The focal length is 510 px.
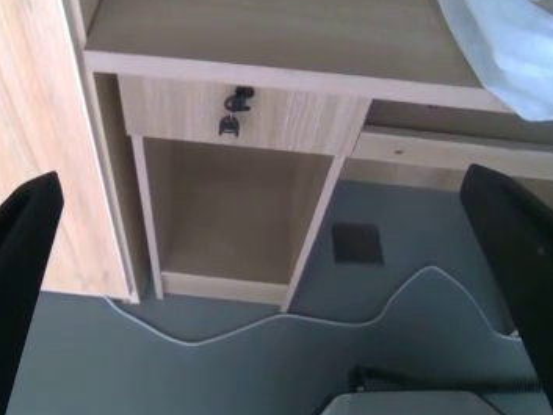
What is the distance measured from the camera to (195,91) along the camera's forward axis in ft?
1.617

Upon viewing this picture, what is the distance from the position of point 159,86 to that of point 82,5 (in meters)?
0.101

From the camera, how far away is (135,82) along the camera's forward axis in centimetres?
48.5

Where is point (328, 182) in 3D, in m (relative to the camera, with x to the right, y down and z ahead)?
(0.060, -0.030, 0.635)

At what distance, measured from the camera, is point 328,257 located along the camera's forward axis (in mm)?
1025

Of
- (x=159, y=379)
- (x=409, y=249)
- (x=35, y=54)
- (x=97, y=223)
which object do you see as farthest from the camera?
(x=409, y=249)

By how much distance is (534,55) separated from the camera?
0.445m

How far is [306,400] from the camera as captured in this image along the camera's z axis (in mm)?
872

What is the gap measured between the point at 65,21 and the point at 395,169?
32.15 inches

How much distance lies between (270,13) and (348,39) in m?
0.081

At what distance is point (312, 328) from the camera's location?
3.092 feet

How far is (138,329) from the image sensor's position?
893 mm

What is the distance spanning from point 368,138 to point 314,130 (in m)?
0.059

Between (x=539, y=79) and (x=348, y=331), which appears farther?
(x=348, y=331)

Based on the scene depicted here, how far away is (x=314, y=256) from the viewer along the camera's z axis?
1.026 m

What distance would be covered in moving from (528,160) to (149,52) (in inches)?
16.09

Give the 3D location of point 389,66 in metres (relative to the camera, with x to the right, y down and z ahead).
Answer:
(0.101, -0.129, 0.484)

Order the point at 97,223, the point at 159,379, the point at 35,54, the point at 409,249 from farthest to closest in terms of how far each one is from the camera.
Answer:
the point at 409,249, the point at 159,379, the point at 97,223, the point at 35,54

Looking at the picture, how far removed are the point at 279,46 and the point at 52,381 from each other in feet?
2.223

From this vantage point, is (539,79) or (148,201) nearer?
(539,79)

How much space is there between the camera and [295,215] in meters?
0.861

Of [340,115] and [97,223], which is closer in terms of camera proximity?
[340,115]

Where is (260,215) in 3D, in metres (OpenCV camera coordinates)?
(-0.032, 0.015, 0.944)
